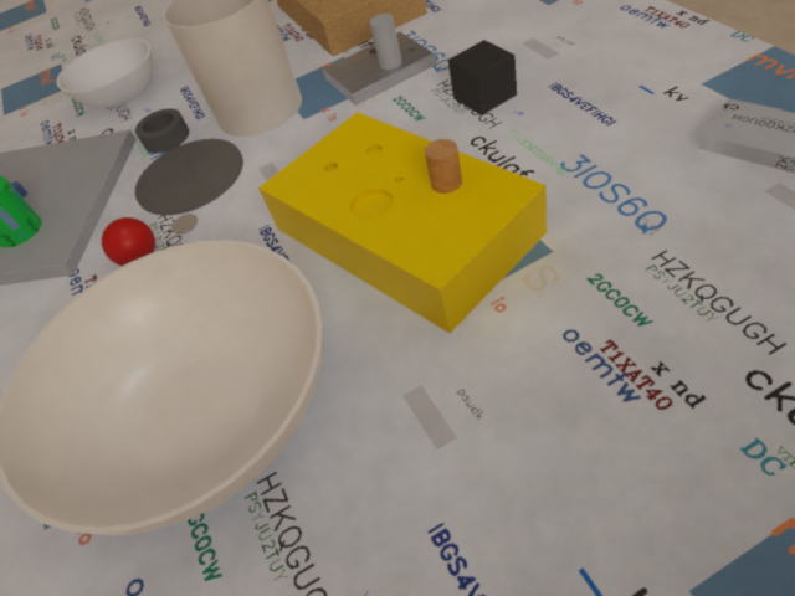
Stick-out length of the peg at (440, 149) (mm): 29
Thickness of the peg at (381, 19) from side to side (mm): 22
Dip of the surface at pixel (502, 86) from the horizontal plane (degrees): 90
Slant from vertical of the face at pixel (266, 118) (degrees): 1
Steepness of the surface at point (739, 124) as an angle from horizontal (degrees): 0
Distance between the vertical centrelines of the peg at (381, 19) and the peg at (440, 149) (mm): 237
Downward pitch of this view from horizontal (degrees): 49
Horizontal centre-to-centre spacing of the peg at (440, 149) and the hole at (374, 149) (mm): 74
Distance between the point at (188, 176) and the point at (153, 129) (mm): 102
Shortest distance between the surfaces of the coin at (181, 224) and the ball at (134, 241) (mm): 19
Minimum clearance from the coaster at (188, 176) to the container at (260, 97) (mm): 12
